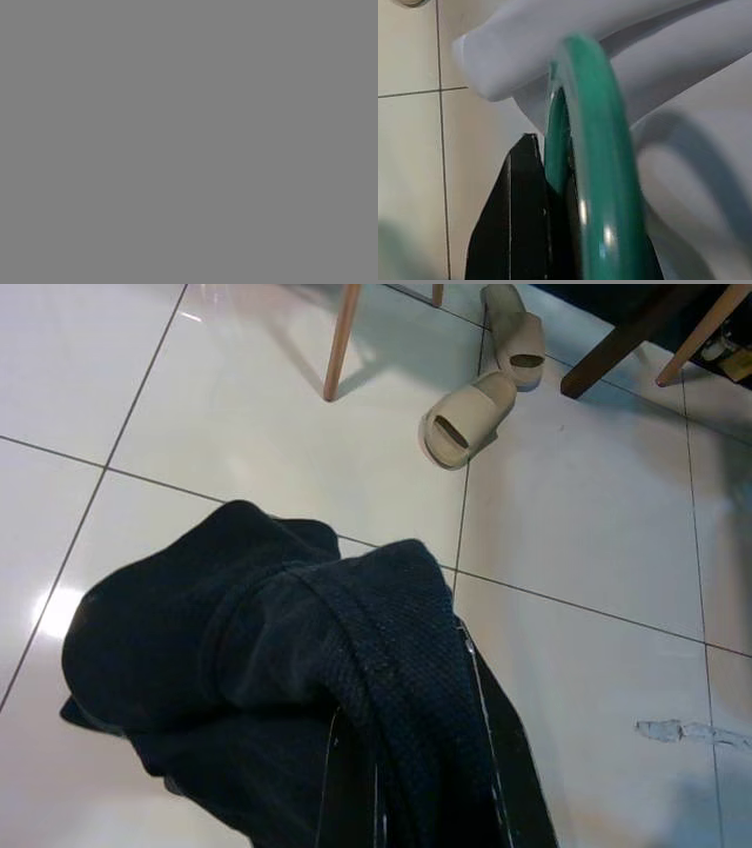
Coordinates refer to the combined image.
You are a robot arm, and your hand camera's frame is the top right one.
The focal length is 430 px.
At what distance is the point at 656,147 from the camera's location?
0.341 ft

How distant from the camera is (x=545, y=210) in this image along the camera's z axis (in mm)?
76

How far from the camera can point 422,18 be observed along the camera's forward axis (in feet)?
2.832

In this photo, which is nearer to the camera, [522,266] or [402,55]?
[522,266]

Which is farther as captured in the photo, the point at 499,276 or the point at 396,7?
the point at 396,7

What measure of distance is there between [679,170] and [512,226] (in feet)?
0.143

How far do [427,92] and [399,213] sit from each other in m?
0.238

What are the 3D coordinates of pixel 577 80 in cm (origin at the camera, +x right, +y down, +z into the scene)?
(0.2, -0.9, 6.7)

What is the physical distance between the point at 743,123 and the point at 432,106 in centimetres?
79.3

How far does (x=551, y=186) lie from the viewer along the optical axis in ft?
0.274

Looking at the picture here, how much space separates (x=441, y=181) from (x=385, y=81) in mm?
239

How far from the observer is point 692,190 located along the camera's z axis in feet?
0.329

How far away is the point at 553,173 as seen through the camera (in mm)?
85

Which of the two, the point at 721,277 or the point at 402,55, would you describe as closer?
the point at 721,277

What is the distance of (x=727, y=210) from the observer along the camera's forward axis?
98 mm

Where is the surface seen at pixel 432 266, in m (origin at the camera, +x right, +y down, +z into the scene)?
(-0.235, 0.223, 0.764)

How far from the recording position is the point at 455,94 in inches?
32.82
